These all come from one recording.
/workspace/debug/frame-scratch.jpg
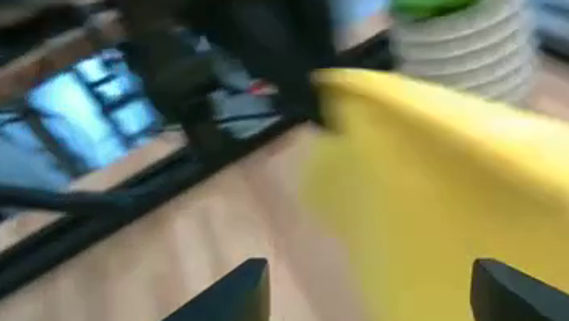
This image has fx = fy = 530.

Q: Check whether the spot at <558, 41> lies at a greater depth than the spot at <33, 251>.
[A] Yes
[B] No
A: [B] No
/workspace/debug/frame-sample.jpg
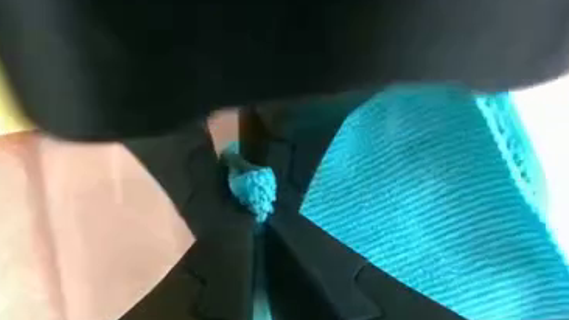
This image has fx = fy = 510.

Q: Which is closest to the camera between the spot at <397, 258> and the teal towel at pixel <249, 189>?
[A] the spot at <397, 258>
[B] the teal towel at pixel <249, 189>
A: [B] the teal towel at pixel <249, 189>
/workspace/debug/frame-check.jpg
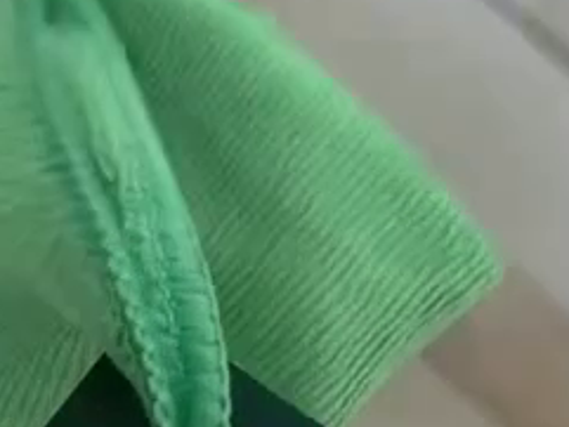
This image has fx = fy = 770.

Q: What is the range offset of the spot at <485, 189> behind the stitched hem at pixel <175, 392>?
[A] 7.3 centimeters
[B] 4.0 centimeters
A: [A] 7.3 centimeters
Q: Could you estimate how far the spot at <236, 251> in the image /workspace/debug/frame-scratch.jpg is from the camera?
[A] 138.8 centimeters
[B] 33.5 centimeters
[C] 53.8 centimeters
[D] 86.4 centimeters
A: [C] 53.8 centimeters
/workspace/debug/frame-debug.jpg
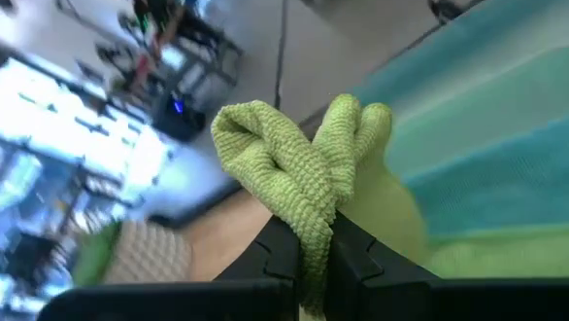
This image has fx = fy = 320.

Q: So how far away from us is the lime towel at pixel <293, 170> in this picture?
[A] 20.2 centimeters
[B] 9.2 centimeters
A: [B] 9.2 centimeters
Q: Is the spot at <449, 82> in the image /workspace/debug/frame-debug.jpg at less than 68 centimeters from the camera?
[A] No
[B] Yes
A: [B] Yes
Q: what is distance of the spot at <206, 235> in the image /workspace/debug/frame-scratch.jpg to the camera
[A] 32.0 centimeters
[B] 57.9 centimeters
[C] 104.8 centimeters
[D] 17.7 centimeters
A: [B] 57.9 centimeters
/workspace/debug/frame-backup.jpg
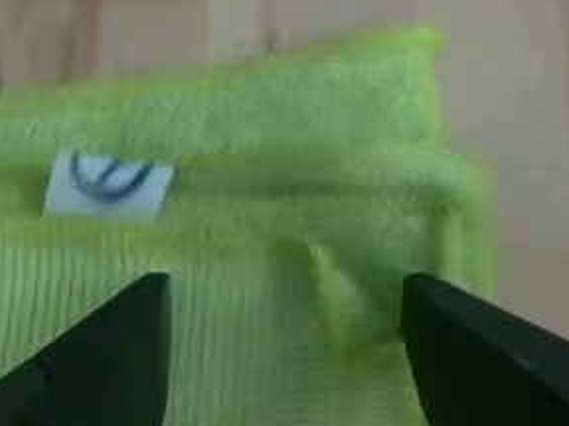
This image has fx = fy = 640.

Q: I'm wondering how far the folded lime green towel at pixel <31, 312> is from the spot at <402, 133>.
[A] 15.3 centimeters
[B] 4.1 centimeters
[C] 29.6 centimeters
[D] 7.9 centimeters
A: [D] 7.9 centimeters
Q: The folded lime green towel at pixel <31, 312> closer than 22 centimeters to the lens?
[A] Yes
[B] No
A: [A] Yes
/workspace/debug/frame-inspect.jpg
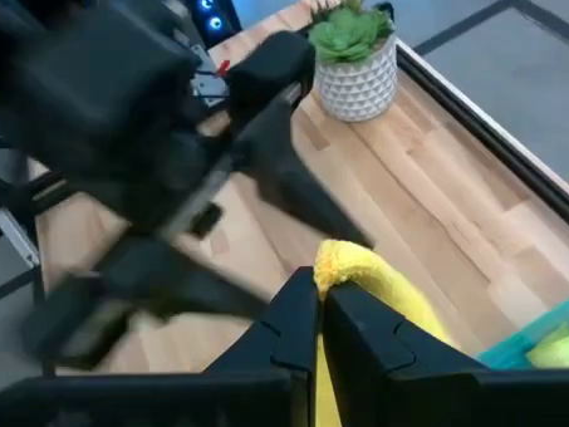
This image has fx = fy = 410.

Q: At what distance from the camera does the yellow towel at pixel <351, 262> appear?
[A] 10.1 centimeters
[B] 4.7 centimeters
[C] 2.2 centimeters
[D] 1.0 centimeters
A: [A] 10.1 centimeters
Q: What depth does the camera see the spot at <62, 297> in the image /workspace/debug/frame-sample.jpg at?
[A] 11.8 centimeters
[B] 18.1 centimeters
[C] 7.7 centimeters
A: [B] 18.1 centimeters
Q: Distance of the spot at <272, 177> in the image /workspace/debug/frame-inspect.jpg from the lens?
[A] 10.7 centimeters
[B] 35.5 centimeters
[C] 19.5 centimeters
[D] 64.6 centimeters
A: [C] 19.5 centimeters
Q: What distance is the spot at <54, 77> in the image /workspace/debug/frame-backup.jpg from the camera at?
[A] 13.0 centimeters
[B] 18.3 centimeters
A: [A] 13.0 centimeters
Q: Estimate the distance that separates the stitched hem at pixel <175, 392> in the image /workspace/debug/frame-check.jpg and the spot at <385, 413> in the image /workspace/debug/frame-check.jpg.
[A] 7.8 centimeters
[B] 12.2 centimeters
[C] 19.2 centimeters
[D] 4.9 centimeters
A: [A] 7.8 centimeters
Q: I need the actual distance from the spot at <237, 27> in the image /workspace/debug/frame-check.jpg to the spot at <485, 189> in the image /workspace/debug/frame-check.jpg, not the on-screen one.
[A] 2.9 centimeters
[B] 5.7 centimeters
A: [B] 5.7 centimeters
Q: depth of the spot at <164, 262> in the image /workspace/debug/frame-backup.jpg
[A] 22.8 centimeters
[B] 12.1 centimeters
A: [B] 12.1 centimeters
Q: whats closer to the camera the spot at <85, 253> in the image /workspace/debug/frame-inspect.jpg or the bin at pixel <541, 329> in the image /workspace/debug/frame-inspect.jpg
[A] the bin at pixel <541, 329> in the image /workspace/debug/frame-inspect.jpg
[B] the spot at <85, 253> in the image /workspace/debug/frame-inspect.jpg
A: [A] the bin at pixel <541, 329> in the image /workspace/debug/frame-inspect.jpg
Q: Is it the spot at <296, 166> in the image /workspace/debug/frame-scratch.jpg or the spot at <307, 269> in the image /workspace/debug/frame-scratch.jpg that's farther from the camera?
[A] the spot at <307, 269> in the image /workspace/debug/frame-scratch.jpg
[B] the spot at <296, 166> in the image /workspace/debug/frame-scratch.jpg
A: [B] the spot at <296, 166> in the image /workspace/debug/frame-scratch.jpg
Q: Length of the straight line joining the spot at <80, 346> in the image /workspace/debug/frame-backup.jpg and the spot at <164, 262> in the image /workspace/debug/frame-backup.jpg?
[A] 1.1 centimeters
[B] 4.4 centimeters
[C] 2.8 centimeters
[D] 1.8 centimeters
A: [B] 4.4 centimeters
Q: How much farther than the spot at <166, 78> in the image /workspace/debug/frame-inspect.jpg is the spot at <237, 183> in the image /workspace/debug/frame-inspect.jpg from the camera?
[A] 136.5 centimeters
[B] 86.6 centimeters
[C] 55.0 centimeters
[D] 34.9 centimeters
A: [C] 55.0 centimeters
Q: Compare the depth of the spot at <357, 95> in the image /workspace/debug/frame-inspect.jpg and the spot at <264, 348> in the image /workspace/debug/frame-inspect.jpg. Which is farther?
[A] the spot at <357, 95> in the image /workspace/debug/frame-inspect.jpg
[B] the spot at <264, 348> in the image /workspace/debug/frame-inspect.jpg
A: [A] the spot at <357, 95> in the image /workspace/debug/frame-inspect.jpg
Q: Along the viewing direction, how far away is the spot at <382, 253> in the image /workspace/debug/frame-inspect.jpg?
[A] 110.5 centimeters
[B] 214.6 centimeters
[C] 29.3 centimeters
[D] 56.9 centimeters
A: [D] 56.9 centimeters
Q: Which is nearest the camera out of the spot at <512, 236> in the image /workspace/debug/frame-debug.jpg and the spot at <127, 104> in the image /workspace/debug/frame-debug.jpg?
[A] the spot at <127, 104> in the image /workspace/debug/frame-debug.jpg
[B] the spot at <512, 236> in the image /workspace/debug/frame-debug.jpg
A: [B] the spot at <512, 236> in the image /workspace/debug/frame-debug.jpg
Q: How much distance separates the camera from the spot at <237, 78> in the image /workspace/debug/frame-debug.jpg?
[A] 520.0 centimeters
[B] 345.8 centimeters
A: [B] 345.8 centimeters
